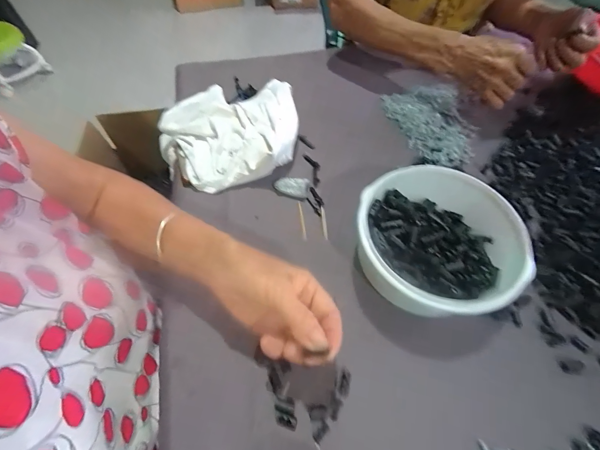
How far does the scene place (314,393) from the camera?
27.5 cm

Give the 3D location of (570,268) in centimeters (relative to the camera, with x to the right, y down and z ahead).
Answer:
(30.9, 5.0, 32.6)

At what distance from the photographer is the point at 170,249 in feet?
0.91

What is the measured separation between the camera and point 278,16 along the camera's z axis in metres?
1.86

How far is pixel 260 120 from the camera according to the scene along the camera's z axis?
408mm

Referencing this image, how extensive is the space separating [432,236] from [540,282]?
143 millimetres

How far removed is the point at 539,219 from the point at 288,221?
32.3 cm

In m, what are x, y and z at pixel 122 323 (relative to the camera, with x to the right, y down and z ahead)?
(-0.162, 0.090, 0.260)

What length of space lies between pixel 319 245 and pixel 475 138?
31.6cm

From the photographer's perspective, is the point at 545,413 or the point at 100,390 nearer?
the point at 100,390

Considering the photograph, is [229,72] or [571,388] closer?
[571,388]

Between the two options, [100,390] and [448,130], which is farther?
[448,130]

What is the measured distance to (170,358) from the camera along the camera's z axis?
296mm

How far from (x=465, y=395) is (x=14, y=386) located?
0.35 meters

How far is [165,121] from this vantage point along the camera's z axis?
0.46m

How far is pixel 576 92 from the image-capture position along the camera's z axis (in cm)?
48.9

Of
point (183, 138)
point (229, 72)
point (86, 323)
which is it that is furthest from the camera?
point (229, 72)

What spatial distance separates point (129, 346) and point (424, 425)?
0.29 m

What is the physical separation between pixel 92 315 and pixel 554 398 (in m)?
0.42

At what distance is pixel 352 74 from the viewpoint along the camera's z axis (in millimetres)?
572

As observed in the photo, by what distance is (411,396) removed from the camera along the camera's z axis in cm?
27.6

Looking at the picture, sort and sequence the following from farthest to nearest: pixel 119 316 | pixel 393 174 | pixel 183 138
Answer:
pixel 183 138
pixel 393 174
pixel 119 316

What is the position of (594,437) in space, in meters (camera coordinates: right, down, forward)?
(0.262, 0.189, 0.254)
